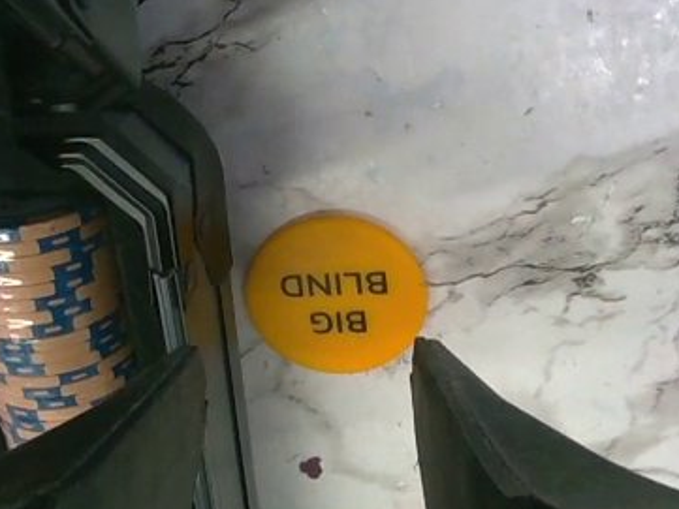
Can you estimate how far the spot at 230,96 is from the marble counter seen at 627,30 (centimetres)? about 9.0 cm
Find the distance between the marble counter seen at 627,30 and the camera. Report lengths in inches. about 6.3 in
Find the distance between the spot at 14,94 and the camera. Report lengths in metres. about 0.117 m
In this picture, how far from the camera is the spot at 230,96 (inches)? about 6.9 in
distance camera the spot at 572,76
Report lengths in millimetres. about 166 mm
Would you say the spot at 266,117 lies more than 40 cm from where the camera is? no
